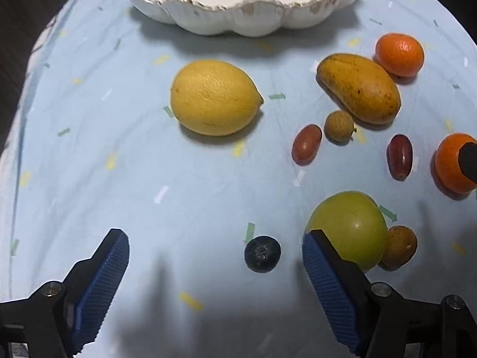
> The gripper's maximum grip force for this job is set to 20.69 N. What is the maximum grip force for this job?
The maximum grip force is 20.69 N.
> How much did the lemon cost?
Can't tell from the photo
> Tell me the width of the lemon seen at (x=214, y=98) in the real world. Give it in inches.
A grasp on the lemon seen at (x=214, y=98) requires a jaw opening of about 2.4 inches.
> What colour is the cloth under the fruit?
Light blue
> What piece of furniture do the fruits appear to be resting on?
Table
